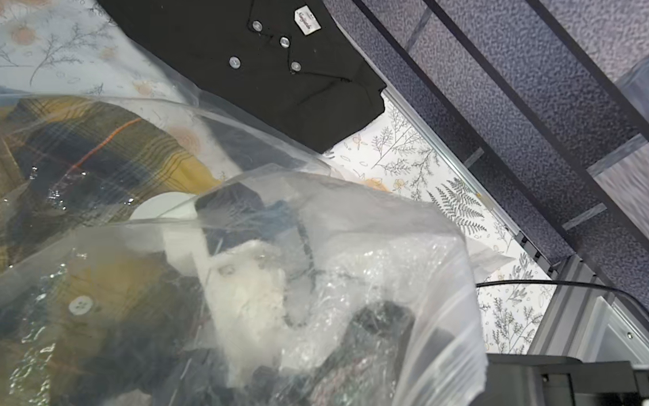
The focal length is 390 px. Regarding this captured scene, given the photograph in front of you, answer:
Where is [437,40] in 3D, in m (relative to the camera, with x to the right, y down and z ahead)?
(0.165, -0.216, 0.556)

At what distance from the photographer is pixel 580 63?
43.7cm

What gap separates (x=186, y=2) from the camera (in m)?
0.488

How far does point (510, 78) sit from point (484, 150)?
110mm

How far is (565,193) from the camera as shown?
515mm

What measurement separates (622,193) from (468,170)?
0.719 ft

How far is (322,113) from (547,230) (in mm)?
382

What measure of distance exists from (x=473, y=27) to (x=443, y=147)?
5.98 inches

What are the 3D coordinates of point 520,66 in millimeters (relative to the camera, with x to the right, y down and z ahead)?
(257, -165, 489)

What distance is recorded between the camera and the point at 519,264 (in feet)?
1.649

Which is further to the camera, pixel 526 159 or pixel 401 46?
pixel 401 46

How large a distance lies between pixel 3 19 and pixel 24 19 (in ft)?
0.050

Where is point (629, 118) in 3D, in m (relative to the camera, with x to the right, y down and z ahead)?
(0.363, -0.095, 0.423)

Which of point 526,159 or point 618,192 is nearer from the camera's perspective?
point 618,192

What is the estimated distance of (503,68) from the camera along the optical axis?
50.5 cm

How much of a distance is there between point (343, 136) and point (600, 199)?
35.8 cm

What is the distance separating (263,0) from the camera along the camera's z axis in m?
0.523

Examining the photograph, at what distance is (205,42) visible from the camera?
478 millimetres

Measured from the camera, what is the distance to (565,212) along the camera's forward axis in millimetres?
529

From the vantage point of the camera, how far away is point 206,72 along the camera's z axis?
464 millimetres

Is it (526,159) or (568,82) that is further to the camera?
(526,159)
